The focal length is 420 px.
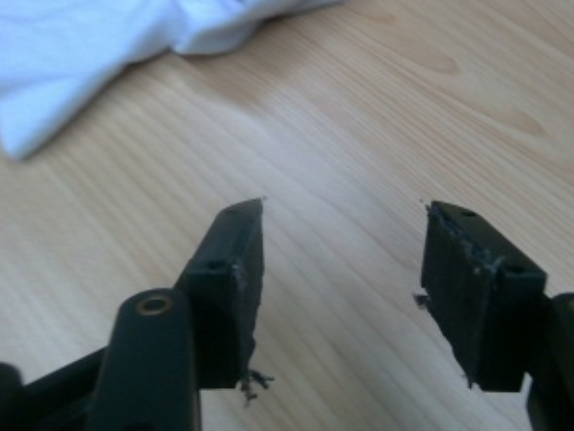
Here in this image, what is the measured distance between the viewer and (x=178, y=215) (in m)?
0.168

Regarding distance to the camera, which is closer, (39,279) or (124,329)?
(124,329)

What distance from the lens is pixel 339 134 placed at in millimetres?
186

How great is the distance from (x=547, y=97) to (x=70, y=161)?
220 mm

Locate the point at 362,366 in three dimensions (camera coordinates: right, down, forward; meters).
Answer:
(0.027, 0.054, 0.148)

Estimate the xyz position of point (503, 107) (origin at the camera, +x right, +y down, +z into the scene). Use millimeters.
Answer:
(103, -52, 196)

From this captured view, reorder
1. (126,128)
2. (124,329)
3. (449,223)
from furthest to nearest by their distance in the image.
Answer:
(126,128), (449,223), (124,329)

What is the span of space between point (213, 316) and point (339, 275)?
0.302 feet

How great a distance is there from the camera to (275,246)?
165 millimetres

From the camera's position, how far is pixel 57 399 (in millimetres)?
62

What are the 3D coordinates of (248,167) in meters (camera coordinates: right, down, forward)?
(-0.016, -0.020, 0.178)

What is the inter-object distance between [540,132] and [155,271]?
18.0 cm

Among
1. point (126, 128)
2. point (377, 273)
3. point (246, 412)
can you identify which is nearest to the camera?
point (246, 412)

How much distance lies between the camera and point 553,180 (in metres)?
0.181

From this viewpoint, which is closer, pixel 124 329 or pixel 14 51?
pixel 124 329

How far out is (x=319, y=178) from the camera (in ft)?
0.581

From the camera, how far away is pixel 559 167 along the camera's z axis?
0.602ft

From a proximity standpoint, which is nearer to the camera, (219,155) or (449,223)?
(449,223)

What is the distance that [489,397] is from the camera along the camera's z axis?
5.71 inches

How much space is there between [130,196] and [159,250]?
0.027m

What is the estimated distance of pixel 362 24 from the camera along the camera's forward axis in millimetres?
213

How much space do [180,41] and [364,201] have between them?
4.53 inches

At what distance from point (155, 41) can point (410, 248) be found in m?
0.148
